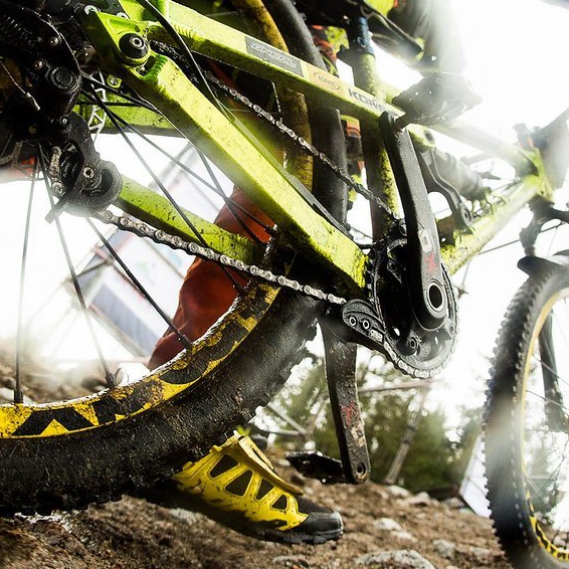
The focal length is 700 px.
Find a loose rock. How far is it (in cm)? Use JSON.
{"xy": [400, 561], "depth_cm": 132.8}
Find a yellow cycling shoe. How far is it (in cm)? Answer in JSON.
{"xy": [252, 496], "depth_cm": 97.6}
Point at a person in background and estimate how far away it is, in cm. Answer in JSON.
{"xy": [203, 287], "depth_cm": 106.7}
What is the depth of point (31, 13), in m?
0.702
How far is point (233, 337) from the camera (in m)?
0.838
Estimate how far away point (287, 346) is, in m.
0.841
